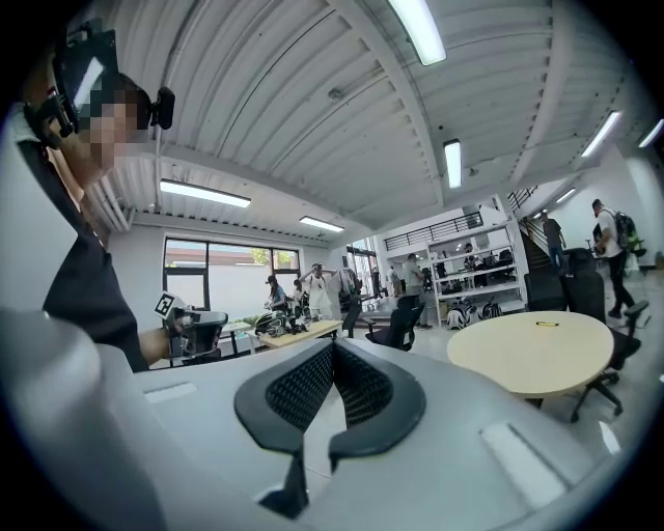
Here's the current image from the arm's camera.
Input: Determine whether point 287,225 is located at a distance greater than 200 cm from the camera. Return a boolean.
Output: true
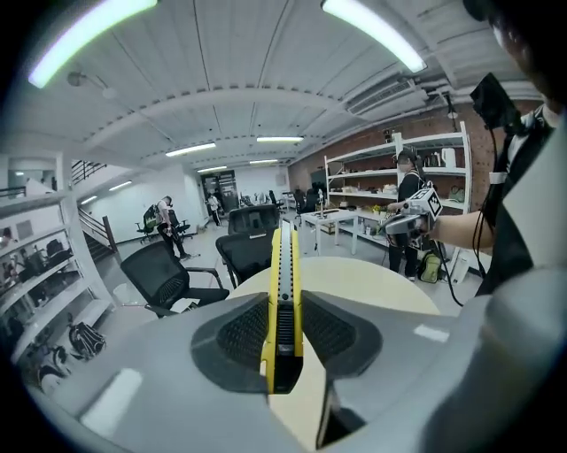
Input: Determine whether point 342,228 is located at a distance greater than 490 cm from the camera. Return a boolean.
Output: false
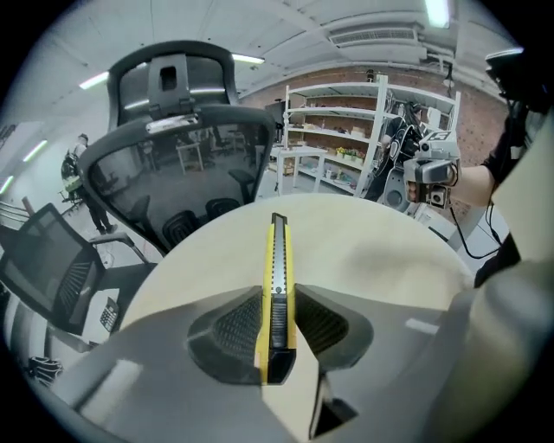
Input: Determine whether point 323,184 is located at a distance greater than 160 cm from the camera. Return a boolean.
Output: true
